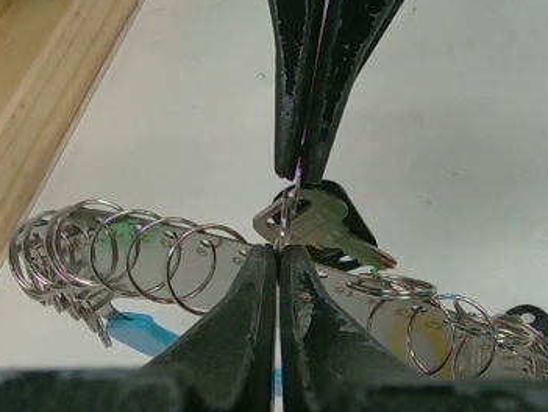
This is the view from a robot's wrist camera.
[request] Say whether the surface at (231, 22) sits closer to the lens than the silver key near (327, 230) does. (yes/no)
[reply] no
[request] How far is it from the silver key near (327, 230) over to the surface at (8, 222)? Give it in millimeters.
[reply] ~349mm
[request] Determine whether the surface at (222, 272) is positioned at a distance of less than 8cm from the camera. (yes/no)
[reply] no
